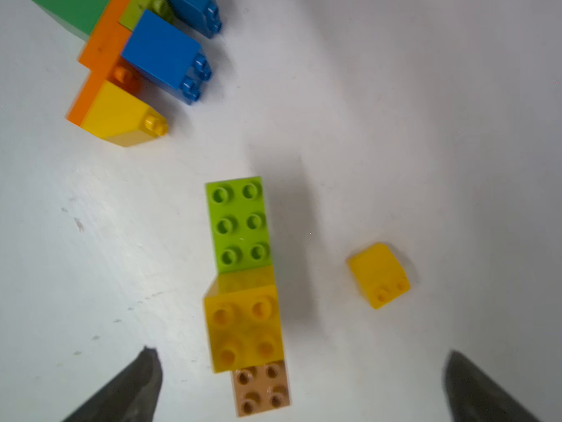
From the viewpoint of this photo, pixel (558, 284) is 24.0 cm away.
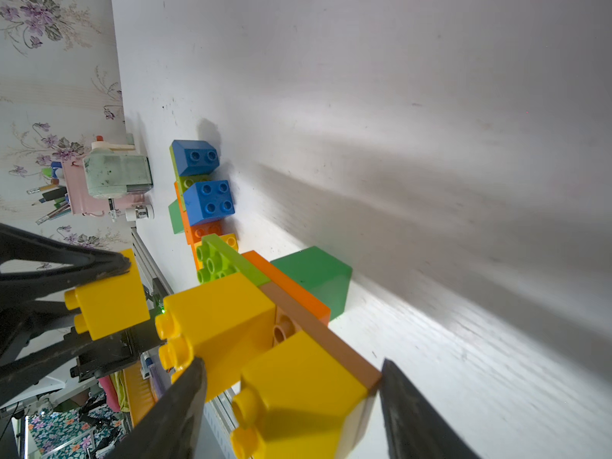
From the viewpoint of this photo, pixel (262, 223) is 20.8 cm away.
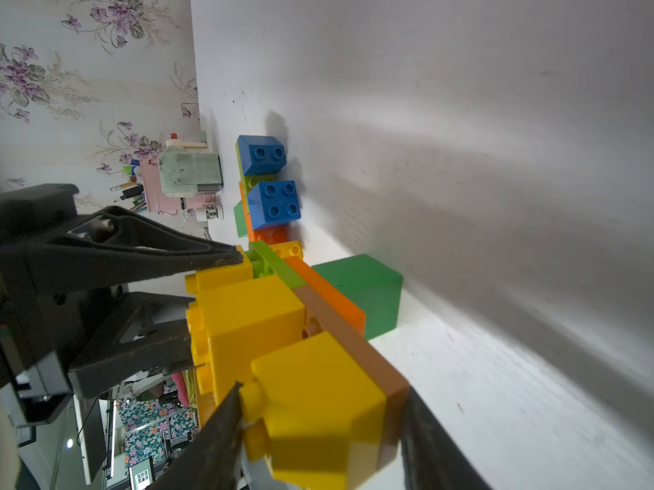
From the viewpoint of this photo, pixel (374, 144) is 14.4 cm away.
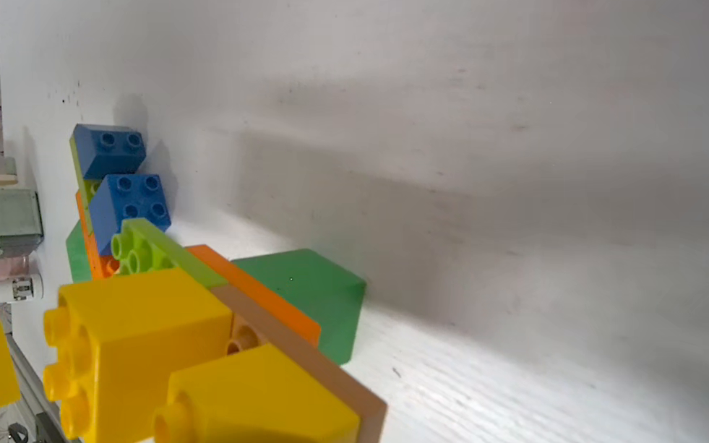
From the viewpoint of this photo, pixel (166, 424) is 9.3 cm away.
